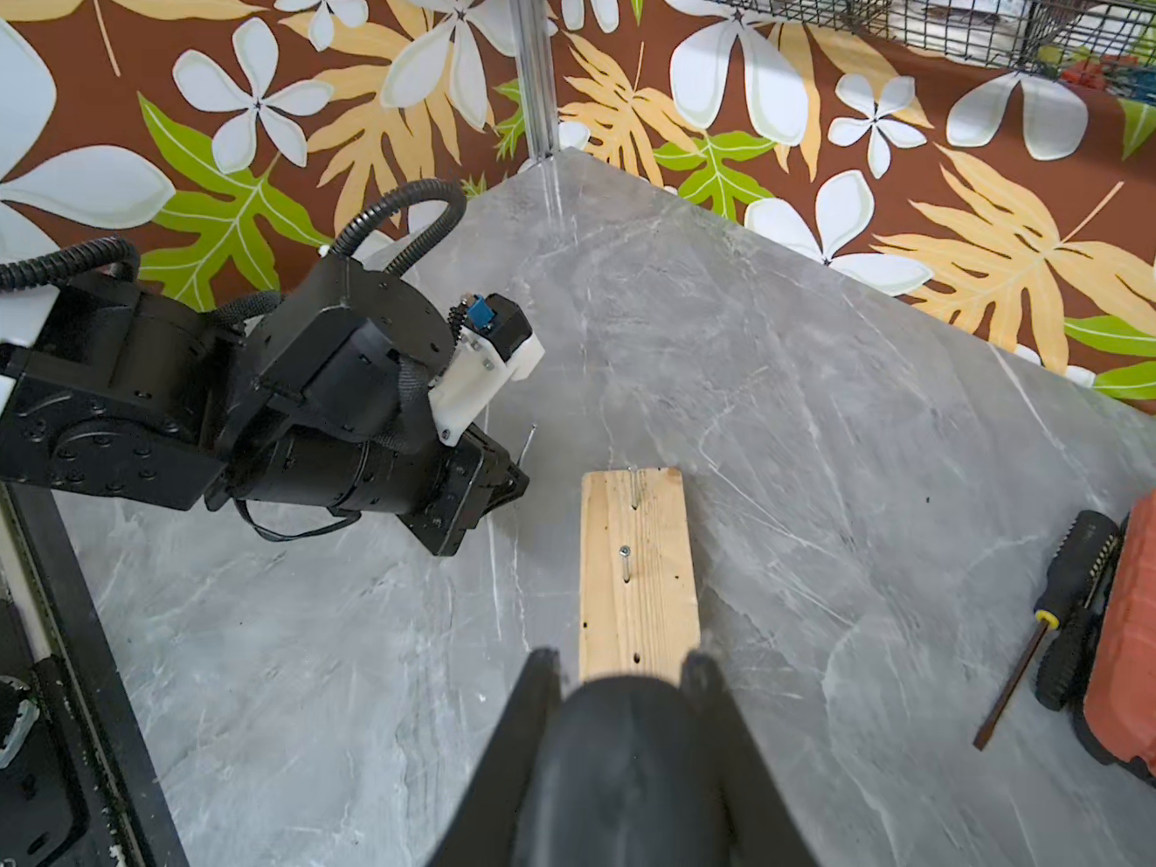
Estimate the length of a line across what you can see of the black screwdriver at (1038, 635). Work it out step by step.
Actual span ~ 18.6 cm
Opposite edges: (975, 746), (1106, 516)
Apparent span = sqrt((1106 - 975)**2 + (746 - 516)**2) = 265 px
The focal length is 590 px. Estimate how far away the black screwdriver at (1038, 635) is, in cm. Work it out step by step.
Depth = focal length * actual span / apparent span = 590 * 18.6 / 265 = 41.4 cm
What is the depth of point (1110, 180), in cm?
47.9
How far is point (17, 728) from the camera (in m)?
0.38
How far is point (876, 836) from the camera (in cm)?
33.6
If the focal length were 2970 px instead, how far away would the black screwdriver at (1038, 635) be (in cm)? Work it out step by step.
Depth = focal length * actual span / apparent span = 2970 * 18.6 / 265 = 208.5 cm
